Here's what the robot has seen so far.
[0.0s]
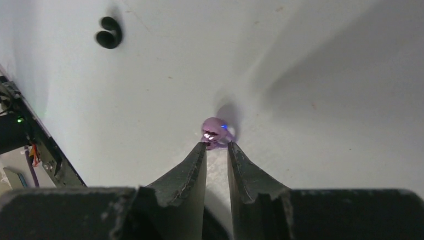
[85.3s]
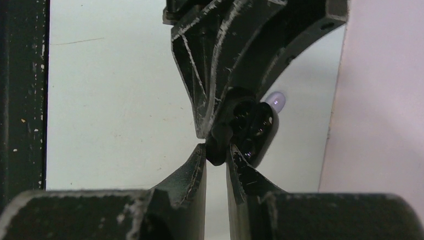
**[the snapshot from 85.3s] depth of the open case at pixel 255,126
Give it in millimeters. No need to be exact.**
165 millimetres.

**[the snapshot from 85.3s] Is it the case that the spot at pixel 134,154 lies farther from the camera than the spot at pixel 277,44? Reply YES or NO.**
YES.

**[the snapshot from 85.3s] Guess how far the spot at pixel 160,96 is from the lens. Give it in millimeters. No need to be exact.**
446 millimetres.

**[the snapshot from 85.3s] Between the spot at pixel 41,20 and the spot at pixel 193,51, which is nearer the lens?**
The spot at pixel 193,51.

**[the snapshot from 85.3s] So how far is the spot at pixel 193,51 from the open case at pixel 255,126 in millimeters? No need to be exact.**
68 millimetres.

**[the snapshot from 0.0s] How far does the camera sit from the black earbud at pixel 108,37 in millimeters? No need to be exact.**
207 millimetres.

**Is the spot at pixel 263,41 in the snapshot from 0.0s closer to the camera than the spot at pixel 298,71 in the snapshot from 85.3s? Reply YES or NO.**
YES.

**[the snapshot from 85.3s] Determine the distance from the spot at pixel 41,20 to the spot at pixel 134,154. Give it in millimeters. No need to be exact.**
250 millimetres.

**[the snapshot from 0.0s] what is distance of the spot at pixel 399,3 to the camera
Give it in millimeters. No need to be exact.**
98 millimetres.

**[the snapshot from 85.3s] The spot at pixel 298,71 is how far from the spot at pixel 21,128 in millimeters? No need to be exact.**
587 millimetres.

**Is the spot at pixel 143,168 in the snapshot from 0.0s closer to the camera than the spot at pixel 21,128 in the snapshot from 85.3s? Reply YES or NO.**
YES.

